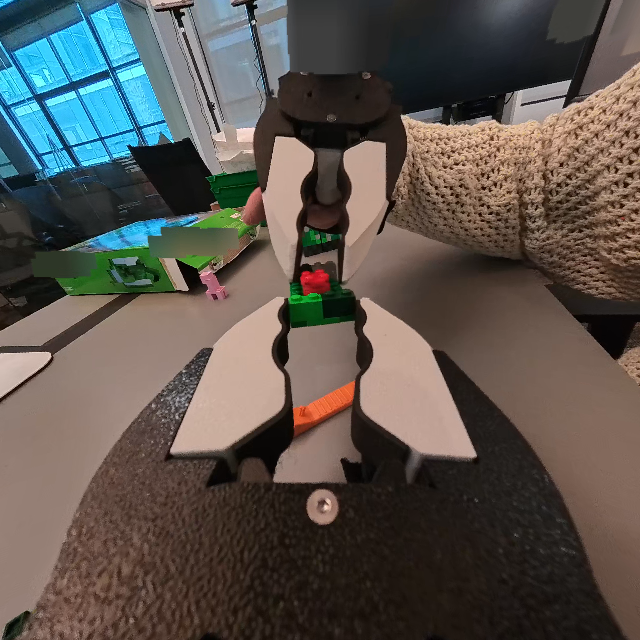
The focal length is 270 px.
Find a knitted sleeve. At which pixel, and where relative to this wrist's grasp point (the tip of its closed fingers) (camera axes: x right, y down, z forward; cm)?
[503, 194], offset (17.1, -10.9, 10.8)

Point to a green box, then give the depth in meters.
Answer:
(138,255), 0.407 meters

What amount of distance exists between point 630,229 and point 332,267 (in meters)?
0.235

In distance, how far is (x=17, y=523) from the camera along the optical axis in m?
0.169

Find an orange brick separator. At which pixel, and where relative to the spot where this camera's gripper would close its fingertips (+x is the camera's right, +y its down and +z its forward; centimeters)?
(322, 405), offset (0.1, 7.2, 5.3)

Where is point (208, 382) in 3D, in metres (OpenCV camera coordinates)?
(-0.033, 0.019, 0.080)

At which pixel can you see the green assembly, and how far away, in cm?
[322, 309], 12.6 cm

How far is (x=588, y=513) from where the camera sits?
0.126 meters

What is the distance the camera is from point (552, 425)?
162mm

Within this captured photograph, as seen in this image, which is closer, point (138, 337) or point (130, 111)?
point (138, 337)

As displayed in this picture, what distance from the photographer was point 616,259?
221mm

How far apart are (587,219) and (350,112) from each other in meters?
0.221

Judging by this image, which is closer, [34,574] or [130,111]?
[34,574]

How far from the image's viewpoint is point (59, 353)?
33.7 centimetres

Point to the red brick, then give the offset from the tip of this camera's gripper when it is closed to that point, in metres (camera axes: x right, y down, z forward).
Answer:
(315, 282), offset (-0.003, -0.011, 0.002)

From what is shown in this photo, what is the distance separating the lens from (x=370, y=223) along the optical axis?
15.3 centimetres

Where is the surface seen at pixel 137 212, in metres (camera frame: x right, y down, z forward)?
(-2.290, -1.352, 3.376)

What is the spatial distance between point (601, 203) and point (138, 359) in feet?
1.491

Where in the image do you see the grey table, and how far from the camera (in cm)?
[104,345], 33.4 cm

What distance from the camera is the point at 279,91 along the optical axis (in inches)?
6.74

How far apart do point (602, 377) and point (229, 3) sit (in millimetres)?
4946

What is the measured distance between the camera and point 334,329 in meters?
0.279

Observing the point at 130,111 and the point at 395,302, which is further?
the point at 130,111
